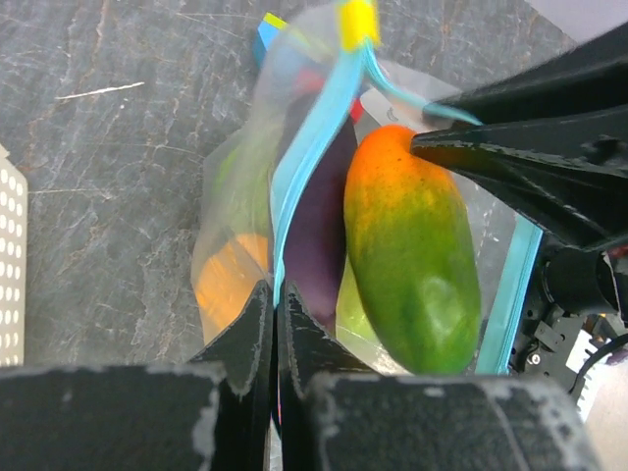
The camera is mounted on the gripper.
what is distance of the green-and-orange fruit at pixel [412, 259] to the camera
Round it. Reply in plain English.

The depth of the green-and-orange fruit at pixel [412, 259] is 18 centimeters.

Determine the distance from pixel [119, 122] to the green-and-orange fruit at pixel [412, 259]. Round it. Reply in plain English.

The 3D distance between pixel [119, 122] and the green-and-orange fruit at pixel [412, 259] comes to 27 centimeters.

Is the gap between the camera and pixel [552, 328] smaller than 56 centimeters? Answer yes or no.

Yes.

